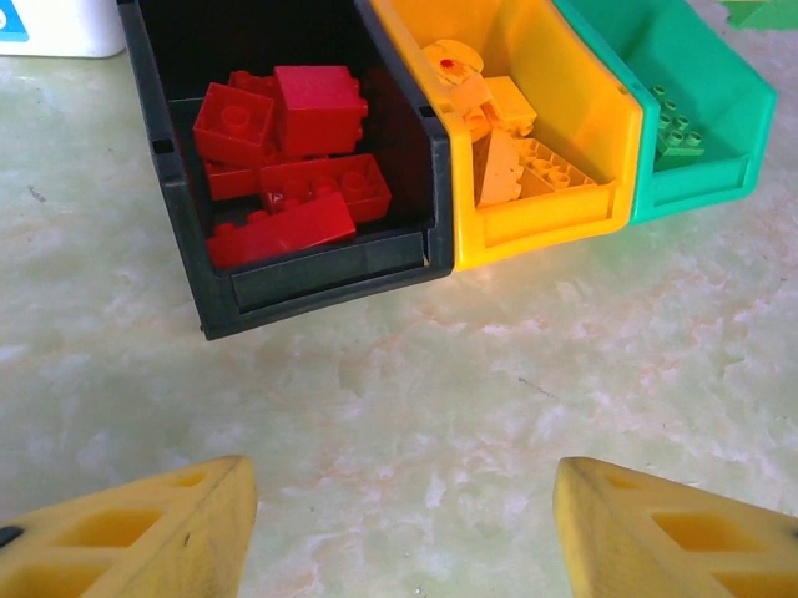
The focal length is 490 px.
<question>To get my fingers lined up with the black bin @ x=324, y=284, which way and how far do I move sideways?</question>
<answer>35 mm to the left, roughly.</answer>
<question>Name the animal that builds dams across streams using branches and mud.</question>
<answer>The beaver</answer>
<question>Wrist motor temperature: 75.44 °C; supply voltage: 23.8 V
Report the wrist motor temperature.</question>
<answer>75.44 °C</answer>
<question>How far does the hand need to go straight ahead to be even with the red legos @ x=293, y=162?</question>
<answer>The red legos @ x=293, y=162 is 189 mm ahead.</answer>
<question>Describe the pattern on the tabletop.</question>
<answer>Mottled, marble-like pattern</answer>
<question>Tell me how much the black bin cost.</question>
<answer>I can't tell the black bin's price from a photo.</answer>
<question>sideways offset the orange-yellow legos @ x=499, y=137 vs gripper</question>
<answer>About 54 mm to the right, I think.</answer>
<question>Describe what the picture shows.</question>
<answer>Three open bins in black, yellow-orange and green hold toy bricks sorted by colour on a marbled surface, with yellow gripper fingers in the foreground.</answer>
